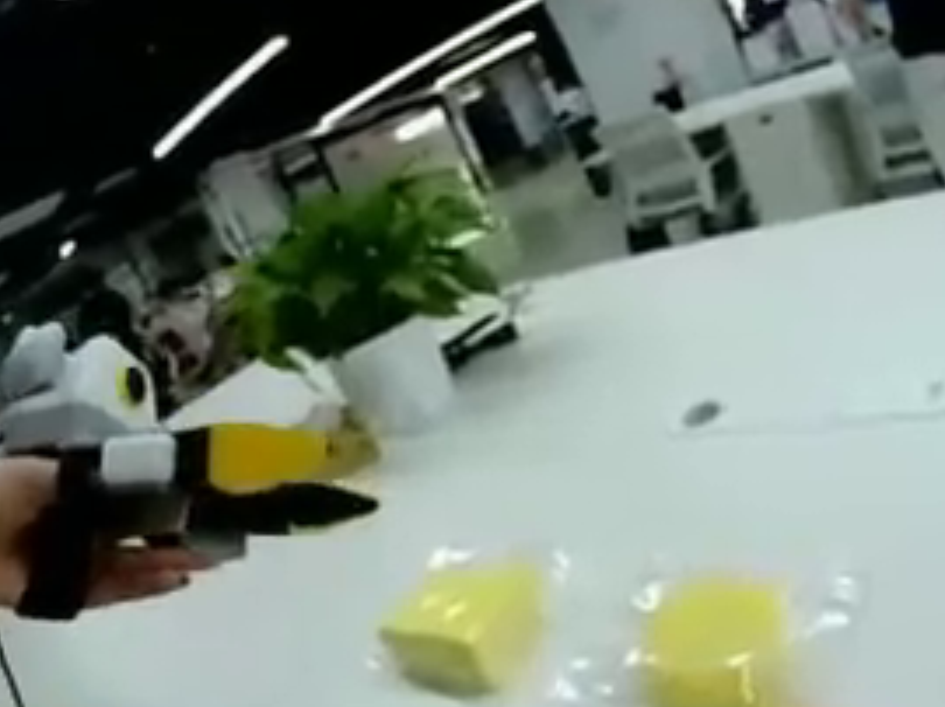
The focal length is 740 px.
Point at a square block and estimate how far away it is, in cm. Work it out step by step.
Location: (463, 624)
Opposite edges: (379, 628), (544, 628)
Size in pixels = 544 - 379 = 165 px
True size ~ 10.8 cm
Distance from the camera = focal length * true size / size in pixels = 740 * 10.8 / 165 = 48.4 cm
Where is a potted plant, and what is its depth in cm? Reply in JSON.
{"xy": [365, 267], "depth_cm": 88.7}
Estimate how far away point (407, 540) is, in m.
0.684
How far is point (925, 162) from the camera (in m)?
2.472
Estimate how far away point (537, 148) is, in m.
5.603
